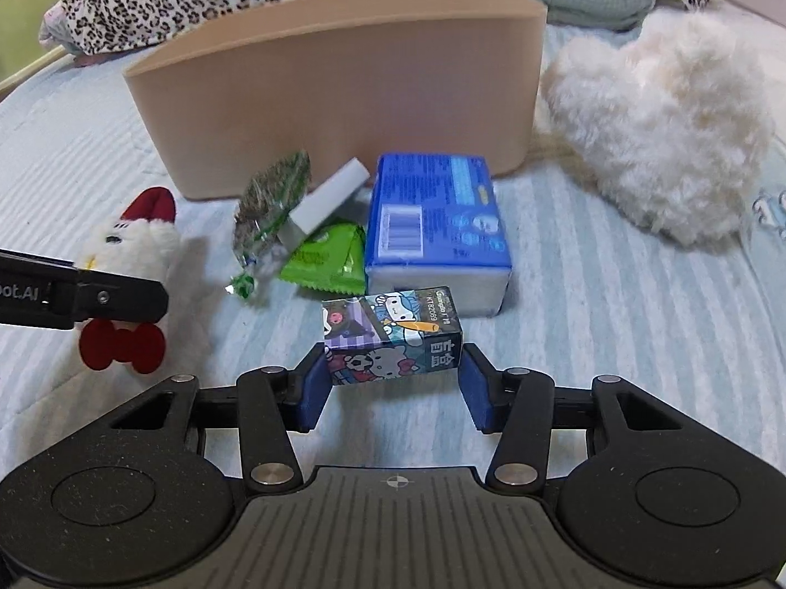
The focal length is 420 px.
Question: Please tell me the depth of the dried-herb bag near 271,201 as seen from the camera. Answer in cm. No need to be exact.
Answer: 22 cm.

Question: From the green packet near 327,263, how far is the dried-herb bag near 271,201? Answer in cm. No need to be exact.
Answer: 5 cm.

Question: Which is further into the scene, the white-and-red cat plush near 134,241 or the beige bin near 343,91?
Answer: The beige bin.

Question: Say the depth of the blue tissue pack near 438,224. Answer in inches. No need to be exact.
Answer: 8 in.

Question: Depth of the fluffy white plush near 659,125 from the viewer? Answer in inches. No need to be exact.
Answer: 8 in.

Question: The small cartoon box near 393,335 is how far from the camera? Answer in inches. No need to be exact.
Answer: 5 in.

